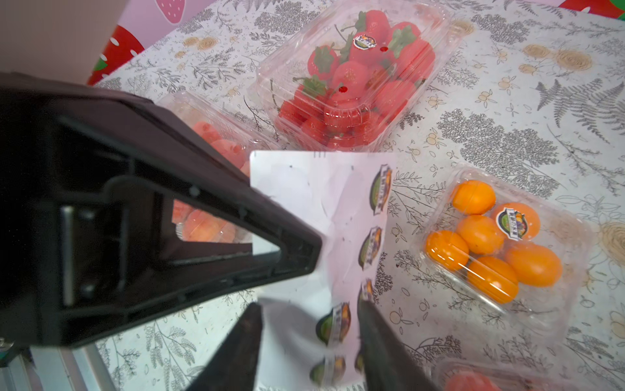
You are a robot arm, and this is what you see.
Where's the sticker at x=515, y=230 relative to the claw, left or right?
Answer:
Right.
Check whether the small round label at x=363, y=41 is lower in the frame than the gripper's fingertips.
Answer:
No.
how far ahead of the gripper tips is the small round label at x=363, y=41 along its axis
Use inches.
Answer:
Around 7.7 inches.
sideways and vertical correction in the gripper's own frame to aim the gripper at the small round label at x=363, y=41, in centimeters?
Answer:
Right 5.2 centimeters and up 11.5 centimeters.
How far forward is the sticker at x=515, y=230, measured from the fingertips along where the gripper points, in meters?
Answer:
Around 0.079 meters.
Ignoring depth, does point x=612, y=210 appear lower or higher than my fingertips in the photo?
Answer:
Higher.
